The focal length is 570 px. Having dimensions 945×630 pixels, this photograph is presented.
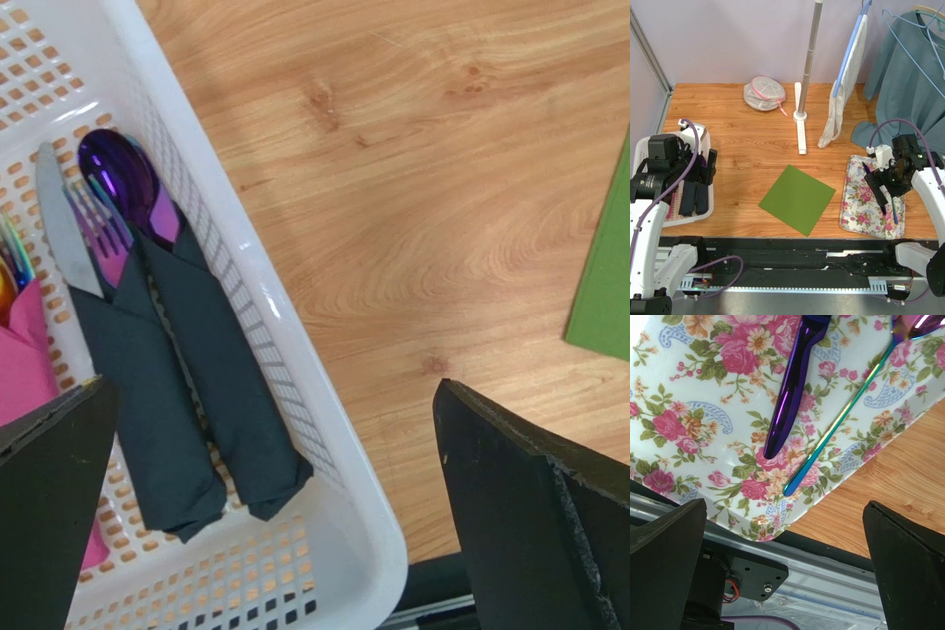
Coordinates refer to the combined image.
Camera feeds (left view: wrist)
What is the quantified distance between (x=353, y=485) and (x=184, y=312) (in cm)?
13.8

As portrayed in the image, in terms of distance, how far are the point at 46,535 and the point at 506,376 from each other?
300 mm

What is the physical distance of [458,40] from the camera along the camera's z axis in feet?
1.13

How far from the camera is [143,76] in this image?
0.799 feet

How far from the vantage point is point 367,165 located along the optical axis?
1.140ft

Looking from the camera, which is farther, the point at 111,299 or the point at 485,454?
the point at 111,299

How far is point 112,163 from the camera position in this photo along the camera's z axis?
0.31 meters

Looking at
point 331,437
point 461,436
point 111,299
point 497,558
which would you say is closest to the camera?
point 497,558

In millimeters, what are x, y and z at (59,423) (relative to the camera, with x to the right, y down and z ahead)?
(-49, 21, 106)

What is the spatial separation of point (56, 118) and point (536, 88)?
28.9cm

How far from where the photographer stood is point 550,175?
34.8 centimetres

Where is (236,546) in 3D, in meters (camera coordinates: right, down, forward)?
(-0.047, 0.137, 0.332)

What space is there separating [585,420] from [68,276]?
0.33m

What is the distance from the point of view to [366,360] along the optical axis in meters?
0.35

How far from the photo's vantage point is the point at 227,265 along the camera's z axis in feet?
0.90

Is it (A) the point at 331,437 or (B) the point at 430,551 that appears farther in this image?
(B) the point at 430,551

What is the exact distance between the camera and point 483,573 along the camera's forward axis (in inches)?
4.53
